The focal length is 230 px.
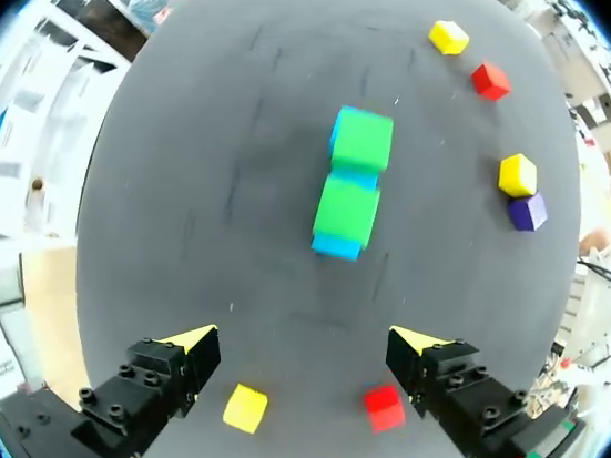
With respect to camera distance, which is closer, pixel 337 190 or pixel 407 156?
pixel 337 190

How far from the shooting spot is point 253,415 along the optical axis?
150mm

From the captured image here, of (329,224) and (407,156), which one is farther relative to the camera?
(407,156)

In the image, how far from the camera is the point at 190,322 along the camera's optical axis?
0.600ft

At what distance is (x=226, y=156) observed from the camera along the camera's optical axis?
18.2 cm

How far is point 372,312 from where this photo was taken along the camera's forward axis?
175 millimetres

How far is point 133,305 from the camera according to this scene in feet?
0.611

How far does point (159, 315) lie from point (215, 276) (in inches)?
3.21

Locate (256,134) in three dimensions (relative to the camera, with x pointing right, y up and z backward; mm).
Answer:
(-40, 79, -181)

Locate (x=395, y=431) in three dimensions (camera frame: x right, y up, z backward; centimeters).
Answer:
(10.2, -22.1, -17.0)

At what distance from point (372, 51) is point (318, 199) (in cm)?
16.7

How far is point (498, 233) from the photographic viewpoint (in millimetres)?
168

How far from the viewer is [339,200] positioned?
119 millimetres

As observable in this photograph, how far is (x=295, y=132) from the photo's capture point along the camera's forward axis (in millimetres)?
180

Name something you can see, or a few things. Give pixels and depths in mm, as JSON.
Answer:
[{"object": "yellow cube", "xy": [245, 407], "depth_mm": 152}, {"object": "green cubes", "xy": [355, 175], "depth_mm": 127}]

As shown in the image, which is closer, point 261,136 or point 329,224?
point 329,224

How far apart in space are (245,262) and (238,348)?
0.079 meters

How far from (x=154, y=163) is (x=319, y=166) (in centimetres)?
15.7
